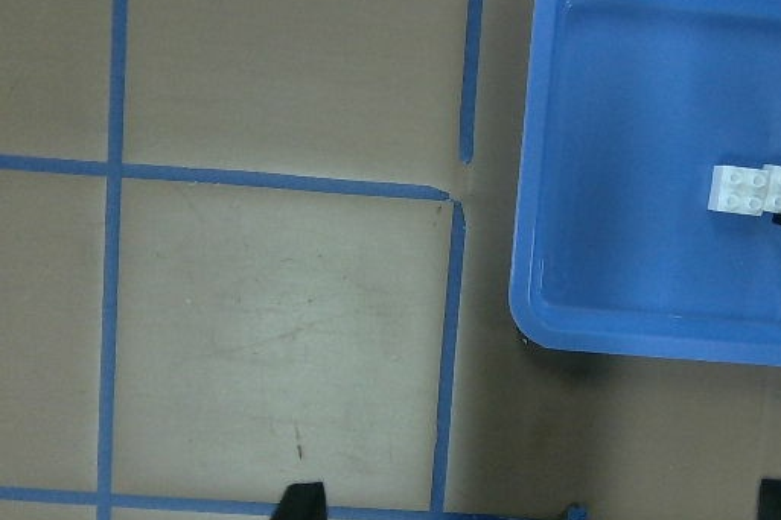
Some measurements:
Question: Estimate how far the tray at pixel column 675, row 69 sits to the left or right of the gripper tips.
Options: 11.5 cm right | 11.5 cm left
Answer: 11.5 cm right

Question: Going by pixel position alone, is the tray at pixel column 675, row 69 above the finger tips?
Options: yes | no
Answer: yes

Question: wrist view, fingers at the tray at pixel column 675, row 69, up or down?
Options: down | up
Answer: up

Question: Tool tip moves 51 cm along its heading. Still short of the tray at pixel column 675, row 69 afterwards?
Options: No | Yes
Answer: No

